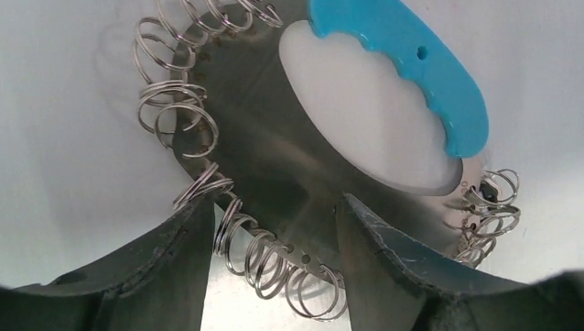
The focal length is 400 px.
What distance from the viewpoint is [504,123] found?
0.714ft

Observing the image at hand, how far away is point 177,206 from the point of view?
148mm

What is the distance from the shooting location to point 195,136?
0.492 feet

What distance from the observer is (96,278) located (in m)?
0.07

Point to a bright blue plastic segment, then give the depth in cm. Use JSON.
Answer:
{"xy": [410, 61], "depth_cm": 18.2}

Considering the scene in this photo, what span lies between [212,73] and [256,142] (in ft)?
0.10

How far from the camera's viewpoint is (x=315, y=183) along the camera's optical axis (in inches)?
6.78

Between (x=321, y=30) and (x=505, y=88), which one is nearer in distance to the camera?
(x=321, y=30)

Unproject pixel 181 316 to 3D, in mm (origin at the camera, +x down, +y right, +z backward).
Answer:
(38, -28, -99)

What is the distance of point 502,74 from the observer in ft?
0.70

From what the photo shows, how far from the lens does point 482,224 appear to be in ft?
0.70

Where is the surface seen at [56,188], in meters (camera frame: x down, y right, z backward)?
(0.008, -0.081, -0.132)

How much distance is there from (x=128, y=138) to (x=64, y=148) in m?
0.02

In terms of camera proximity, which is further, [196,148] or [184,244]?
[196,148]

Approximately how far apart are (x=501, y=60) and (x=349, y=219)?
0.15m

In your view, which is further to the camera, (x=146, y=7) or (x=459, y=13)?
(x=459, y=13)

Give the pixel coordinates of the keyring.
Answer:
[213,127]

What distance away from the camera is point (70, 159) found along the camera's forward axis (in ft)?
0.44

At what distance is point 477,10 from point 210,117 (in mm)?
149
